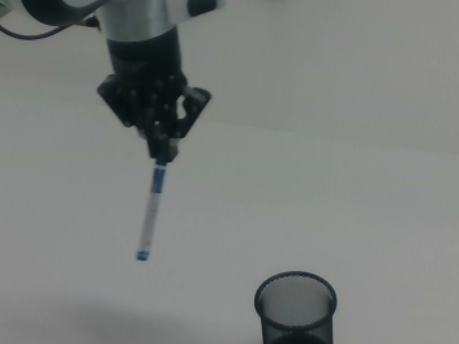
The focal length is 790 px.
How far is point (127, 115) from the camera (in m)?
0.890
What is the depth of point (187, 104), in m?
0.841
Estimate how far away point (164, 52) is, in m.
0.796
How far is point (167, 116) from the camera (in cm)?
86.2
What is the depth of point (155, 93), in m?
0.835
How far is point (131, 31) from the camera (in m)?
0.764
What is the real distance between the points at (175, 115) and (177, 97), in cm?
4.7
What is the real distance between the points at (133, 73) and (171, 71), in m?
0.040
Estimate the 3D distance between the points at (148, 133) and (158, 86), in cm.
7.8
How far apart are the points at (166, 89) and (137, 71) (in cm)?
4.7
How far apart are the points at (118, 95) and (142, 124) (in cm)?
4.2
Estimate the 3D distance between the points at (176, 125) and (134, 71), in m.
0.098
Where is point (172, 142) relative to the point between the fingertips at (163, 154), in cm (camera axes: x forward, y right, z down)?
-3.1, 1.0, -1.3
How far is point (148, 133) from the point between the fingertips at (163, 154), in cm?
3.8
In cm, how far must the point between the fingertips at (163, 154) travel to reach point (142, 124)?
5.4
